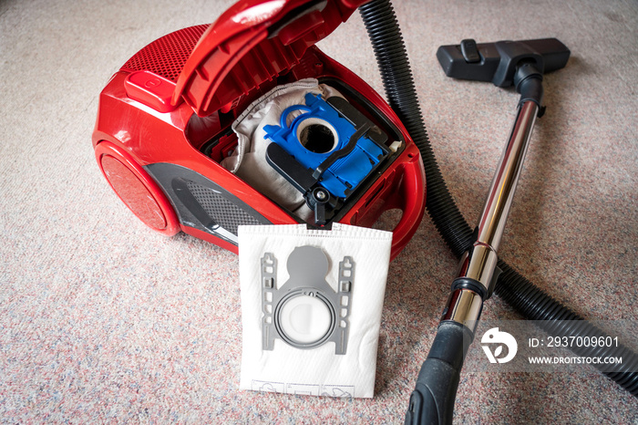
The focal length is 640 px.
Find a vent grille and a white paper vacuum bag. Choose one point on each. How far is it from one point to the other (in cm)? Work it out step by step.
Vent grille: at (167, 53), depth ≈ 109.8 cm
White paper vacuum bag: at (312, 307), depth ≈ 101.2 cm
Gap across the image ≈ 48.9 cm
Depth gap = 109.8 - 101.2 = 8.6 cm
Straight-line distance = √(gap across the image² + depth gap²) = √(48.9² + 8.6²) = 49.7 cm
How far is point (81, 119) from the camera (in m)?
1.48
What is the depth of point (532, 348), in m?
1.10
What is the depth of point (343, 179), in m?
1.02
